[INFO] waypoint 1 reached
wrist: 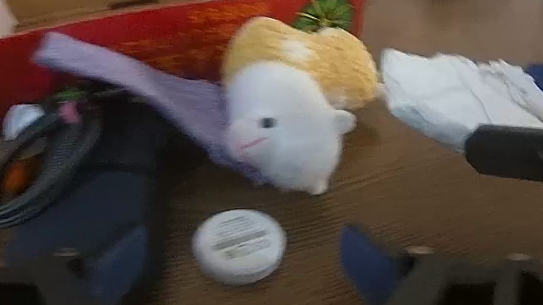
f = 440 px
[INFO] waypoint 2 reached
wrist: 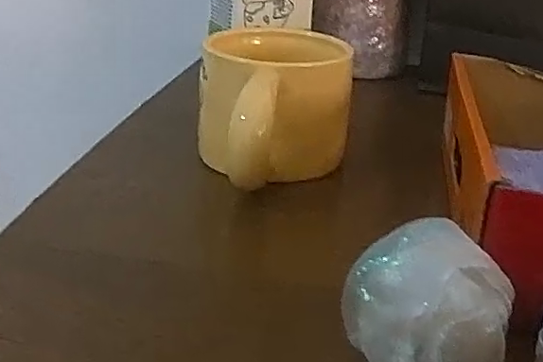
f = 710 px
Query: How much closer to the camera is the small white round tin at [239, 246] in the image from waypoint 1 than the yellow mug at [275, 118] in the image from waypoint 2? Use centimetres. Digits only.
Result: 20.2
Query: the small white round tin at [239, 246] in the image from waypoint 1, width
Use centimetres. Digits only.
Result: 4.5
